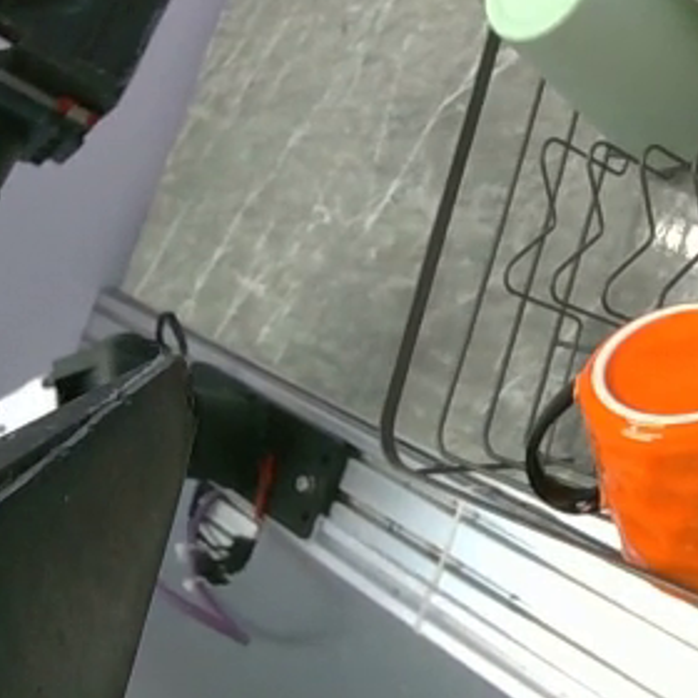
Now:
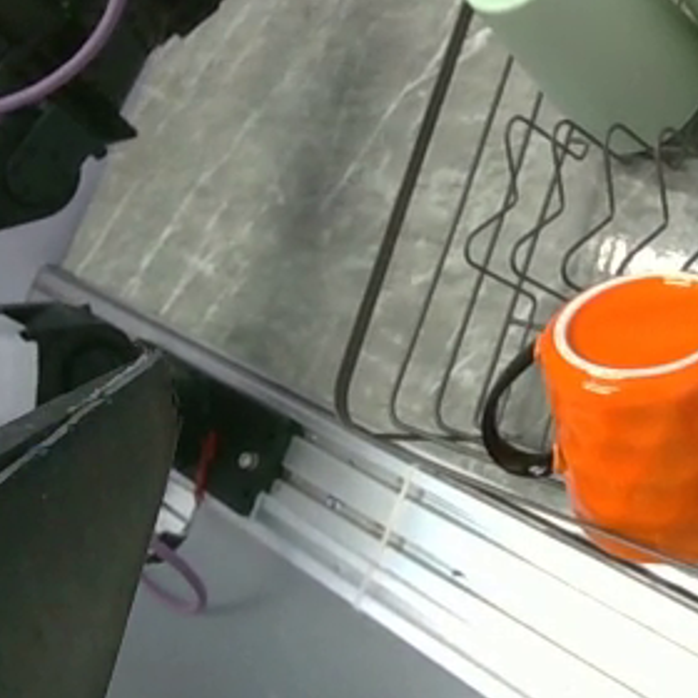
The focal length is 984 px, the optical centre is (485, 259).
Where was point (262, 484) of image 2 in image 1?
[321, 507]
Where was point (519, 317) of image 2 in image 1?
[565, 339]
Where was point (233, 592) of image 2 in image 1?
[297, 614]
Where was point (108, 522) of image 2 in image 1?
on the gripper
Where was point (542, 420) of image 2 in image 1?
[592, 441]
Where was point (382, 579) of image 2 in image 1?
[441, 603]
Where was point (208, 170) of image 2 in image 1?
[254, 190]
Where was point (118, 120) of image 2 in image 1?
moved
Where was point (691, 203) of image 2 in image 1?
out of view
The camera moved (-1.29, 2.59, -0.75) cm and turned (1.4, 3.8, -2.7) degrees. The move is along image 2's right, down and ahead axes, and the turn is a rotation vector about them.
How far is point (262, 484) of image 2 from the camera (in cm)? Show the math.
Same point in image 1: (321, 507)
Lens distortion: small
Corrected for the turn = (321, 507) rotated by (-1.4, -3.8, 2.7) degrees = (239, 527)
Shift in y = 527 − 484 = 43 px
Pixels from centre = 527 − 259 = 268 px
Depth = (focal length × move down − pixels from centre × move ahead) / shift = (984 × 2.59 − 268 × (-0.75)) / 43 = (2548.56 − (-201)) / 43 = 2749.56 / 43 = 63.9 cm
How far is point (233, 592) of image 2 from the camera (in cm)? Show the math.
Same point in image 1: (297, 614)
Lens distortion: small
Corrected for the turn = (297, 614) rotated by (-1.4, -3.8, 2.7) degrees = (209, 636)
Shift in y = 636 − 592 = 44 px
Pixels from centre = 636 − 259 = 377 px
Depth = (focal length × move down − pixels from centre × move ahead) / shift = (984 × 2.59 − 377 × (-0.75)) / 44 = (2548.56 − (-282.75)) / 44 = 2831.31 / 44 = 64.3 cm
